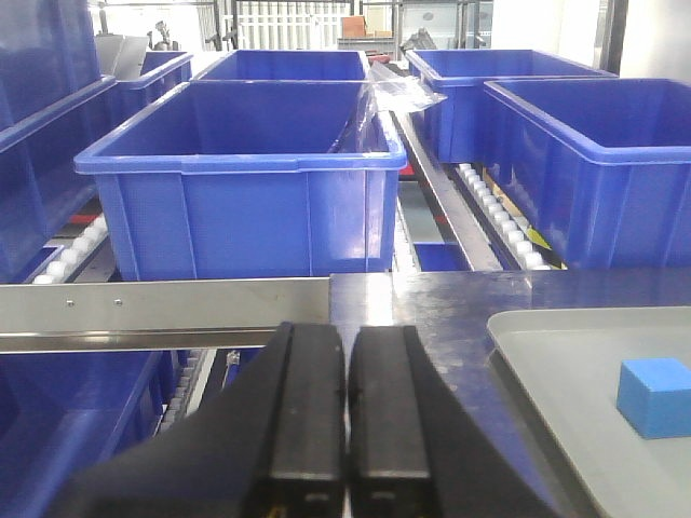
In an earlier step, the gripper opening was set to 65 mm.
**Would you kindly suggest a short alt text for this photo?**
Blue bins on a roller rack

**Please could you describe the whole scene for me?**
Several open blue bins sit on a metal rack, with rows of white rollers running between and beneath them. At the lower right, a grey tray holds a small blue block. The two dark fingers of a gripper come in from the bottom edge of the photo.

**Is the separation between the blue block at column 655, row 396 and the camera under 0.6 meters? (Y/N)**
Y.

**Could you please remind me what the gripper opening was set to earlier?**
The gripper opening was set to 65 mm.

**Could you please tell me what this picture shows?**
It shows several blue bins on a metal rack with rollers, with a grey tray at the right and a dark gripper reaching in from the bottom.

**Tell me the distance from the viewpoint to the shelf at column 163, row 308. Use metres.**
0.628

